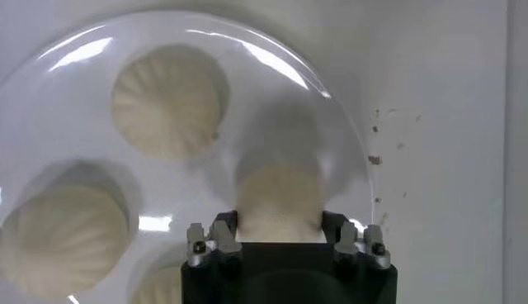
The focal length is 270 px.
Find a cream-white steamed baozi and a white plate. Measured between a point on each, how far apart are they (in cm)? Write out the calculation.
Cream-white steamed baozi: at (166, 106), depth: about 21.9 cm
White plate: at (286, 125), depth: about 23.3 cm
Difference in the image plane: about 10.0 cm
Depth difference = 23.3 - 21.9 = 1.4 cm
Total distance = sqrt(difference in the image plane^2 + depth difference^2) = sqrt(10.0^2 + 1.4^2) = 10.1 cm
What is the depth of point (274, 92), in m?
0.226
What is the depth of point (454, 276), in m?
0.273
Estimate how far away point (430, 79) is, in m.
0.266
